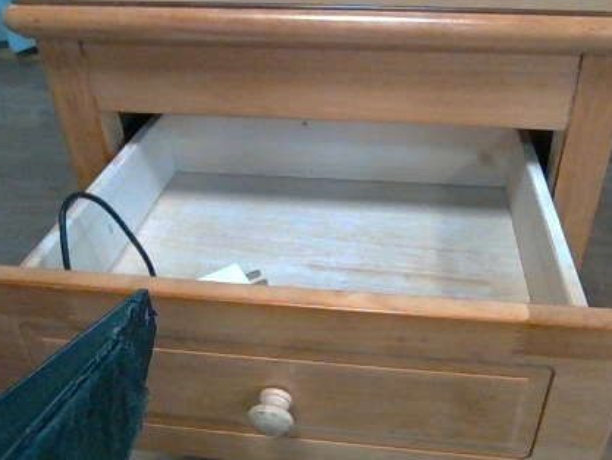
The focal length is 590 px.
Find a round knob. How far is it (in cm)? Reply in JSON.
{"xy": [272, 419], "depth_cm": 30.8}
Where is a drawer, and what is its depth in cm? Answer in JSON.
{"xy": [429, 334], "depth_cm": 28.8}
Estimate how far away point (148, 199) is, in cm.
53.2
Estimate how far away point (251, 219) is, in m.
0.525
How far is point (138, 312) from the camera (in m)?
0.094
